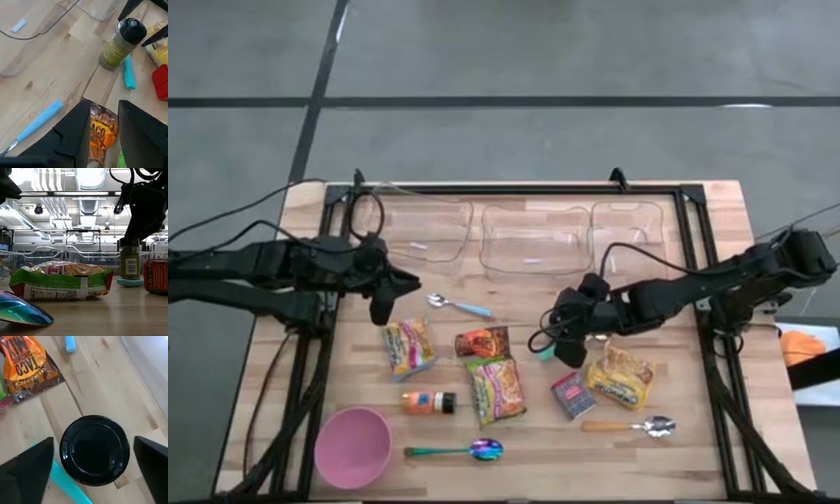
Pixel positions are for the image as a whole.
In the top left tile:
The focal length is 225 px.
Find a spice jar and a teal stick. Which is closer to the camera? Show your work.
Spice jar: at (119, 43), depth ≈ 39.5 cm
Teal stick: at (128, 72), depth ≈ 45.1 cm
Comparison: 39.5 < 45.1
Answer: spice jar
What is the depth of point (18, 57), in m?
0.38
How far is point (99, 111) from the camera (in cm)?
38.3
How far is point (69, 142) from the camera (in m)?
0.07
